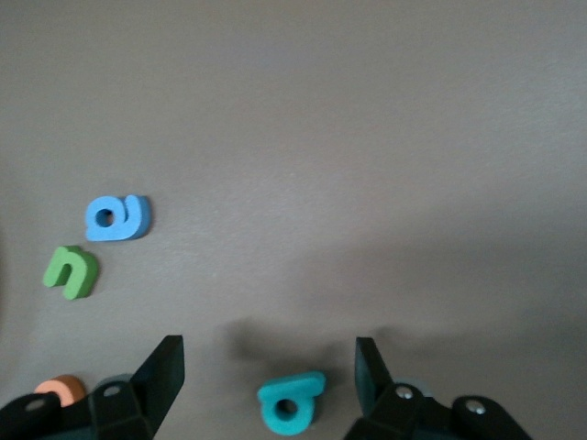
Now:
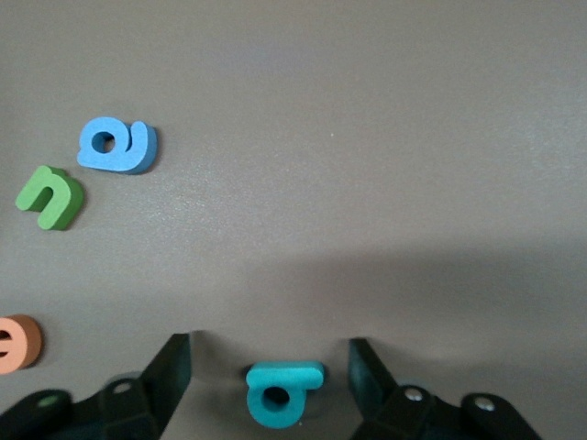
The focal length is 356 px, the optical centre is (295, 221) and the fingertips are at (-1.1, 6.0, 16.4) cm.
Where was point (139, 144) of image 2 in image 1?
[134, 214]
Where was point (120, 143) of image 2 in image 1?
[119, 216]
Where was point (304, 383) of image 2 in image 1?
[307, 392]
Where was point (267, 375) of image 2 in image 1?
[274, 390]
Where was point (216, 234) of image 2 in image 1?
[212, 276]
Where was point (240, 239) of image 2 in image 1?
[233, 277]
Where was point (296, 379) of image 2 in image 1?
[300, 389]
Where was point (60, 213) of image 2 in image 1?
[81, 283]
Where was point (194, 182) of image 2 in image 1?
[186, 236]
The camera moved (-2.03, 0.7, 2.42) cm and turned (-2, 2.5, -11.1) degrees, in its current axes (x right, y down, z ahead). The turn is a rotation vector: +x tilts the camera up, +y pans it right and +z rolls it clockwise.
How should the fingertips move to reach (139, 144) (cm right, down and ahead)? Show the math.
In image 1: (134, 214)
Lens distortion: small
With the camera's turn undone = (134, 214) rotated by (2, -2.5, 11.1) degrees = (120, 168)
Shift in y = 168 − 144 = 24 px
Pixels from centre = 168 − 221 = -53 px
Depth = (focal length × move down − pixels from centre × move ahead) ÷ shift = (356 × 0.7 − (-53) × 2.42) ÷ 24 = (249.2 − (-128.26)) ÷ 24 = 377.46 ÷ 24 = 15.7 cm
Right of the camera = (x − centre x) × depth ÷ focal length = (139 − 295) × 15.7 ÷ 356 = -6.9 cm
Down from the camera = (y − centre y) × depth ÷ focal length = (144 − 221) × 15.7 ÷ 356 = -3.4 cm
Offset = (right, down, depth) − fingertips = (-6.9, -3.4, 15.7) − (-1.1, 6.0, 16.4) = (-5.8, -9.4, -0.7) cm
Between the fingers? no
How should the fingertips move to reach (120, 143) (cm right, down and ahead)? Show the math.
In image 1: (119, 216)
Lens distortion: small
With the camera's turn undone = (119, 216) rotated by (2, -2.5, 11.1) degrees = (104, 167)
Shift in y = 167 − 143 = 24 px
Pixels from centre = 167 − 221 = -54 px
Depth = (focal length × move down − pixels from centre × move ahead) ÷ shift = (356 × 0.7 − (-54) × 2.42) ÷ 24 = (249.2 − (-130.68)) ÷ 24 = 379.88 ÷ 24 = 15.8 cm
Right of the camera = (x − centre x) × depth ÷ focal length = (120 − 295) × 15.8 ÷ 356 = -7.8 cm
Down from the camera = (y − centre y) × depth ÷ focal length = (143 − 221) × 15.8 ÷ 356 = -3.5 cm
Offset = (right, down, depth) − fingertips = (-7.8, -3.5, 15.8) − (-1.1, 6.0, 16.4) = (-6.7, -9.5, -0.6) cm
Between the fingers? no
